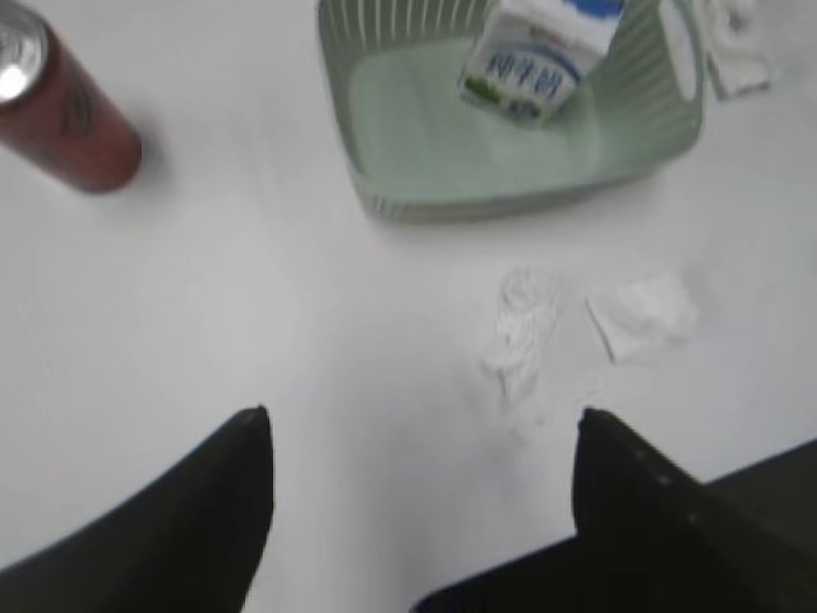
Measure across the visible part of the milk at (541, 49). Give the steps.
True size ~ 6.3 cm
Endpoints: (485, 29), (592, 68)
Apparent size = sqrt((592 - 485)**2 + (68 - 29)**2) = 114 px
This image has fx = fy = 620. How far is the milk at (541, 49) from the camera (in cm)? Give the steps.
Depth = focal length * true size / apparent size = 620 * 6.3 / 114 = 34.3 cm
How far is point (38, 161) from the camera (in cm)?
32.4
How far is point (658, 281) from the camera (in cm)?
41.3
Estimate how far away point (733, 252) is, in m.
0.429
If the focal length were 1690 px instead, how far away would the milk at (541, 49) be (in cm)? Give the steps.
Depth = focal length * true size / apparent size = 1690 * 6.3 / 114 = 93.4 cm
